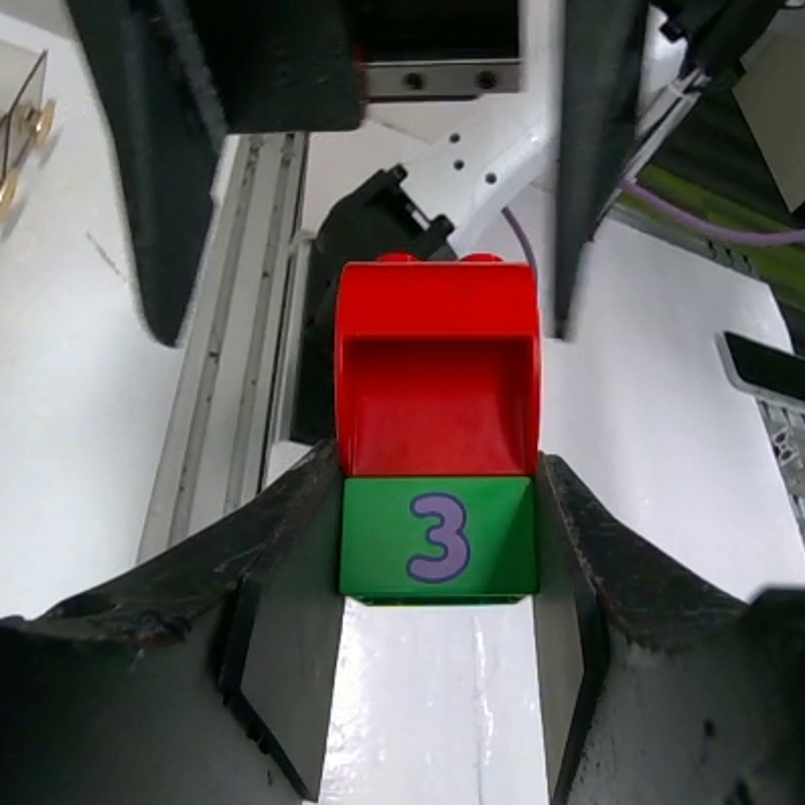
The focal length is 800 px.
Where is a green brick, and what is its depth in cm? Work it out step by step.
Position in the image: (398, 520)
Opposite edges: (437, 479), (437, 601)
Apparent span = 601 - 479 = 122 px
True span ≈ 2.0 cm
Distance = focal length × true span / apparent span = 800 × 2.0 / 122 = 13.1 cm
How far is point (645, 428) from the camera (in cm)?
73.9
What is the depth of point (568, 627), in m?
0.087
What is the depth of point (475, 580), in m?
0.129
